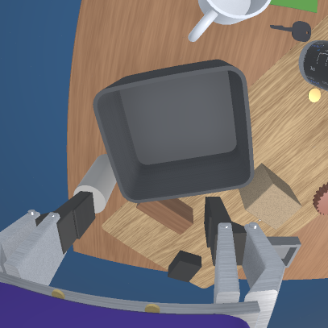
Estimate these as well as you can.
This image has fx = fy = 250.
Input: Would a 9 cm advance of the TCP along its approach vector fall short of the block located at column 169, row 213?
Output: Yes.
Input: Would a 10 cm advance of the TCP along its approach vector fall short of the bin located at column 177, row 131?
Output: Yes.
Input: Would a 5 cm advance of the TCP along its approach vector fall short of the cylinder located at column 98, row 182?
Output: Yes.
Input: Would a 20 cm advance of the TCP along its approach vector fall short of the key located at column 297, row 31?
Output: No.
